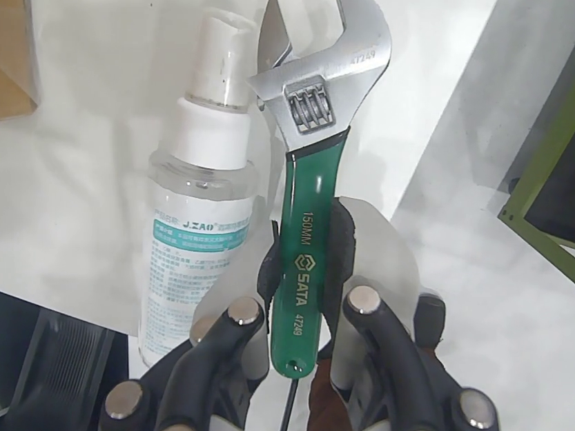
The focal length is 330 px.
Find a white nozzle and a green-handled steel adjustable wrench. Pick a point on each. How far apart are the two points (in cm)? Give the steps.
White nozzle: at (223, 54), depth ≈ 10.4 cm
Green-handled steel adjustable wrench: at (315, 94), depth ≈ 10.7 cm
Gap in the image plane ≈ 3.2 cm
Depth gap = 10.7 - 10.4 = 0.3 cm
Total distance = √(gap in the image plane² + depth gap²) = √(3.2² + 0.3²) = 3.2 cm
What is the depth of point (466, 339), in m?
0.94
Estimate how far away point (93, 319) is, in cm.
18.5
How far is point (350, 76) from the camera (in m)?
0.11
